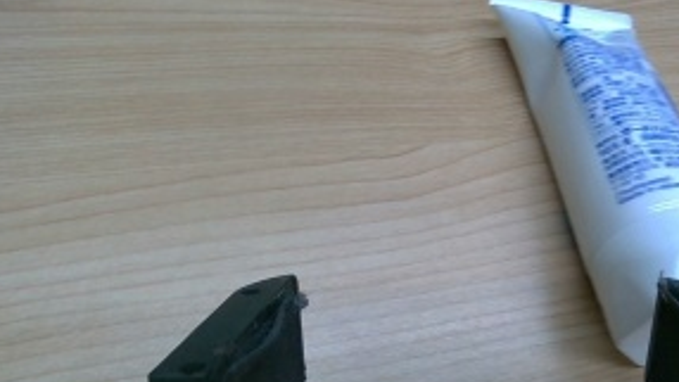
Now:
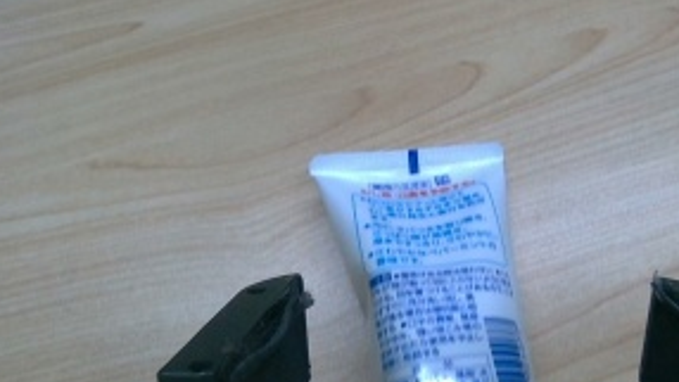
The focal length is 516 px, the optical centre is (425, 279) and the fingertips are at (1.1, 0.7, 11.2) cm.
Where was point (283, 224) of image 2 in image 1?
[457, 46]
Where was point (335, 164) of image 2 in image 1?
[513, 0]
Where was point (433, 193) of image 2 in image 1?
[585, 38]
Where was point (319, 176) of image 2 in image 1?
[498, 4]
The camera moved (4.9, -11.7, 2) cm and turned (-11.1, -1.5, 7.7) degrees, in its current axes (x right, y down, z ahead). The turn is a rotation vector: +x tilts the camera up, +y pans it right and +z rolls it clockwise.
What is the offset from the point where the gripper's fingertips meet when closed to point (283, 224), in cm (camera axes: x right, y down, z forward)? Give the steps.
Match in image 1: (457, 46)
Lens distortion: small
With the camera's turn undone = (457, 46) rotated by (11.1, 1.5, -7.7) degrees = (433, -91)
Shift in y = -91 − 224 = -315 px
Pixels from centre = -91 − 279 = -370 px
Depth = (focal length × move down − pixels from centre × move ahead) / shift = (516 × (-11.7) − (-370) × 2) / (-315) = (-6037.2 − (-740)) / (-315) = -5297.2 / (-315) = 16.8 cm
Right of the camera = (x − centre x) × depth / focal length = (283 − 425) × 16.8 / 516 = -4.6 cm
Down from the camera = (y − centre y) × depth / focal length = (224 − 279) × 16.8 / 516 = -1.8 cm
Offset = (right, down, depth) − fingertips = (-4.6, -1.8, 16.8) − (1.1, 0.7, 11.2) = (-5.7, -2.5, 5.6) cm
Between the fingers? no
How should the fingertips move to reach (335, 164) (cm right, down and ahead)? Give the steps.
Match in image 1: (513, 0)
Lens distortion: small
With the camera's turn undone = (513, 0) rotated by (11.1, 1.5, -7.7) degrees = (489, -160)
Shift in y = -160 − 164 = -324 px
Pixels from centre = -160 − 279 = -439 px
Depth = (focal length × move down − pixels from centre × move ahead) / shift = (516 × (-11.7) − (-439) × 2) / (-324) = (-6037.2 − (-878)) / (-324) = -5159.2 / (-324) = 15.9 cm
Right of the camera = (x − centre x) × depth / focal length = (335 − 425) × 15.9 / 516 = -2.8 cm
Down from the camera = (y − centre y) × depth / focal length = (164 − 279) × 15.9 / 516 = -3.5 cm
Offset = (right, down, depth) − fingertips = (-2.8, -3.5, 15.9) − (1.1, 0.7, 11.2) = (-3.9, -4.2, 4.7) cm
Between the fingers? no
